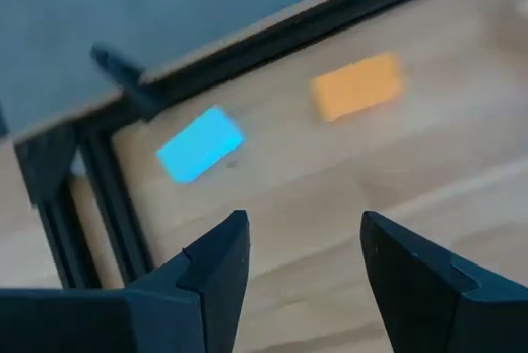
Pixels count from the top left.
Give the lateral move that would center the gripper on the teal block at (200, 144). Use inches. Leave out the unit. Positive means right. -2.7
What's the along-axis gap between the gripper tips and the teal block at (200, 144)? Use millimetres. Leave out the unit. 158
